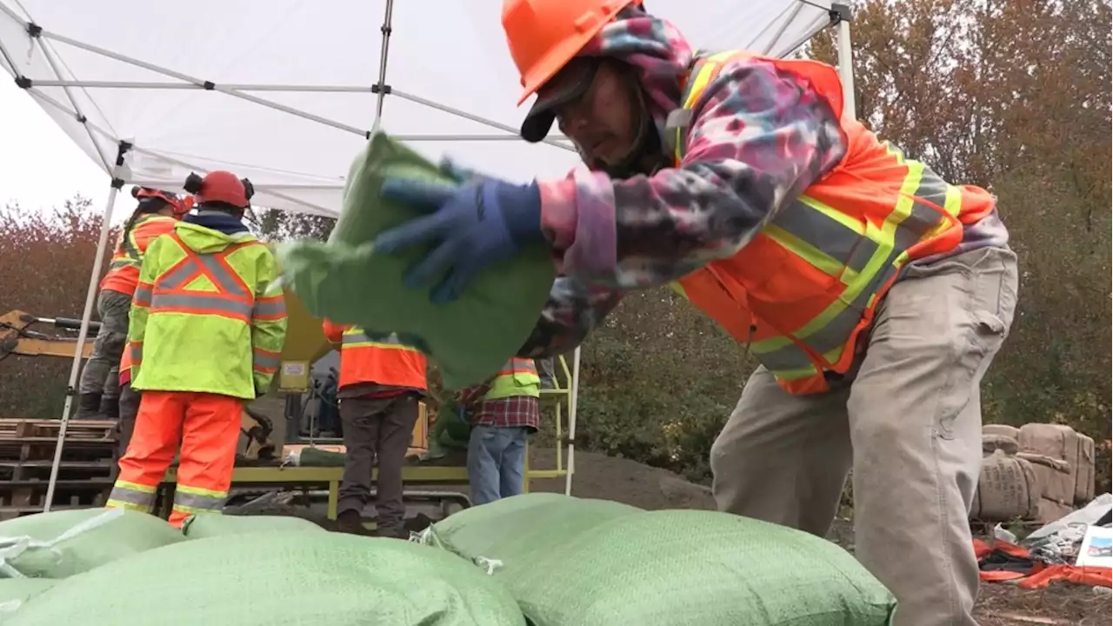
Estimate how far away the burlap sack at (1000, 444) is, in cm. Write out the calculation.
Endpoints: (982, 445), (1018, 443)
Actual size ≈ 26.3 cm
Apparent size = √((1018 - 982)² + (445 - 443)²) = 36 px
Focal length ≈ 930 px
Distance = focal length · actual size / apparent size = 930 · 26.3 / 36 = 679.4 cm
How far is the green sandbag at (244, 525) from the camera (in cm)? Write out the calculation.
Endpoints: (182, 527), (324, 528)
Actual size ≈ 30.1 cm
Apparent size = √((324 - 182)² + (528 - 527)²) = 142 px
Distance = focal length · actual size / apparent size = 930 · 30.1 / 142 = 197.1 cm
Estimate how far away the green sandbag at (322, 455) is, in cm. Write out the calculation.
Endpoints: (299, 456), (345, 457)
Actual size ≈ 23.8 cm
Apparent size = √((345 - 299)² + (457 - 456)²) = 46 px
Distance = focal length · actual size / apparent size = 930 · 23.8 / 46 = 481.2 cm
